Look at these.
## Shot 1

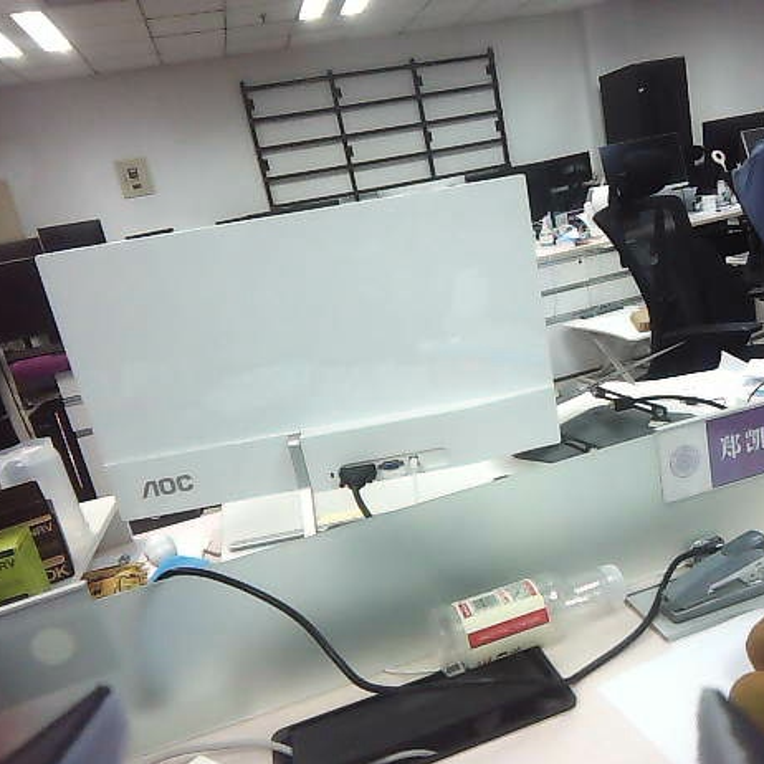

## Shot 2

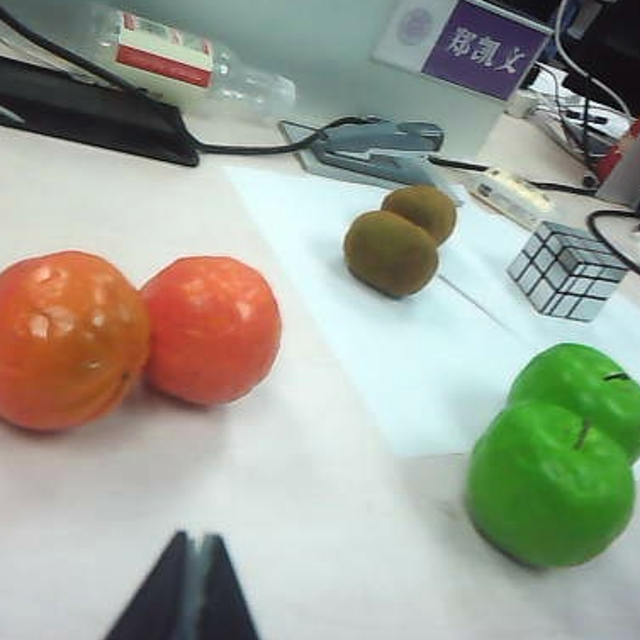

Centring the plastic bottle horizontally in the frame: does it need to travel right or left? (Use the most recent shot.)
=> right
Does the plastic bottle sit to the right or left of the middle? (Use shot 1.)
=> right
